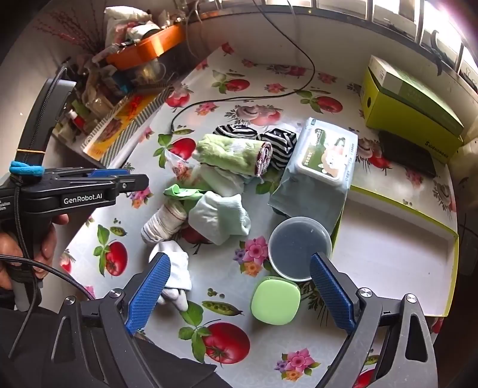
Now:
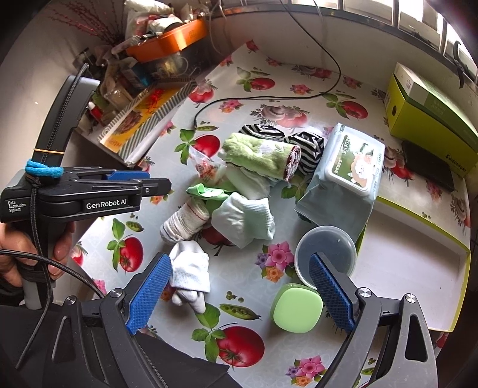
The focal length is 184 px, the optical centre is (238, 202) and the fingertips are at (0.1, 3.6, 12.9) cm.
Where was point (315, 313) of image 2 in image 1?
[294, 304]
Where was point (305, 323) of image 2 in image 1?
[284, 315]
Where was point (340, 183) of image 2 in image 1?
[311, 175]
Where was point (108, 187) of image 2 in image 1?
[85, 183]
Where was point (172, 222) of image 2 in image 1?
[152, 223]
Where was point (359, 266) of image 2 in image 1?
[337, 255]
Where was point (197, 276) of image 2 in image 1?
[177, 274]
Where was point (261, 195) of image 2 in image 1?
[234, 191]
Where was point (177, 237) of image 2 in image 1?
[157, 238]
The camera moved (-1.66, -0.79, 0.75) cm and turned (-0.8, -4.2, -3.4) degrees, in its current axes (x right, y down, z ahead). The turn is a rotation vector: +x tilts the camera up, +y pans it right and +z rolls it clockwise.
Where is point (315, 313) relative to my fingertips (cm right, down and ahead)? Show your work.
Same point in image 1: (294, 304)
Lens distortion: too large to triangulate
Depth: about 15.0 cm
Right of the camera: about 7.8 cm
Down from the camera: about 11.2 cm
From the fingertips = (right, down, depth) - fingertips = (7.8, 11.2, 15.0) - (0.1, 3.6, 12.9) = (7.7, 7.6, 2.1) cm
Would closing now pinch that exact spot? no
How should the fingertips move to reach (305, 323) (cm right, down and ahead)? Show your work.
Same point in image 1: (284, 315)
Lens distortion: too large to triangulate
Depth: about 14.7 cm
Right of the camera: about 6.7 cm
Down from the camera: about 12.1 cm
From the fingertips = (right, down, depth) - fingertips = (6.7, 12.1, 14.7) - (0.1, 3.6, 12.9) = (6.6, 8.5, 1.8) cm
Would closing now pinch that exact spot? no
